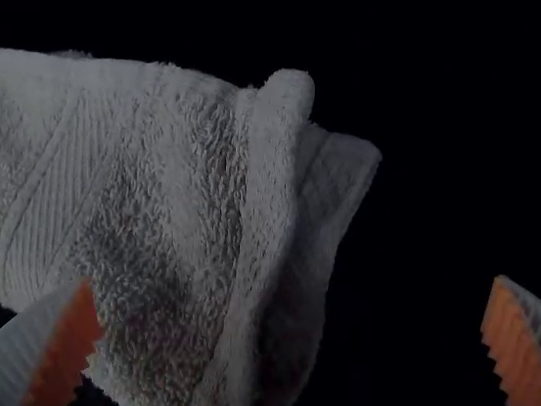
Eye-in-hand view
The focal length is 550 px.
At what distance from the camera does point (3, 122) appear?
188 mm
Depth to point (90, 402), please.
162 mm
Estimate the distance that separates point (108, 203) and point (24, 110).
60 mm
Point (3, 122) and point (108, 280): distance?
86 mm
